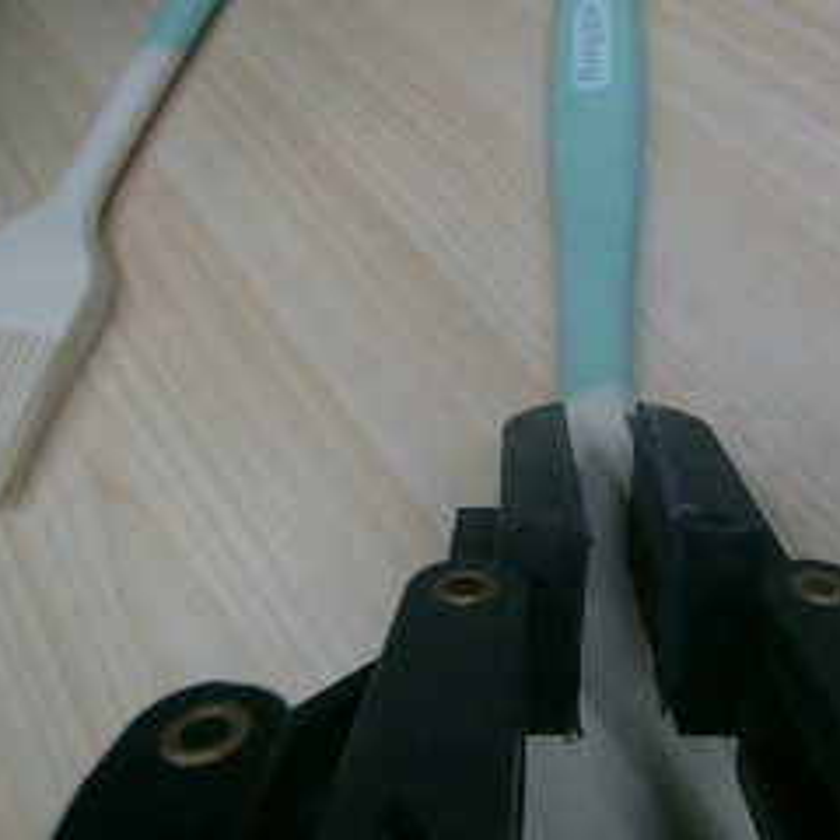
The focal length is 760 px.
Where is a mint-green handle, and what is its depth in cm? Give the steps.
Pixel: (614, 138)
Edges: (554, 197), (638, 197)
Apparent size = 638 - 554 = 84 px
Physical size ≈ 1.5 cm
Distance = focal length * physical size / apparent size = 760 * 1.5 / 84 = 13.6 cm
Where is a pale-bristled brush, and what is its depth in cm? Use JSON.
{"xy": [1, 330], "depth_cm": 13.1}
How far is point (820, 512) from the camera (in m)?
0.112
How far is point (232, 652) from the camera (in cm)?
11.3
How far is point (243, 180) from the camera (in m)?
0.148
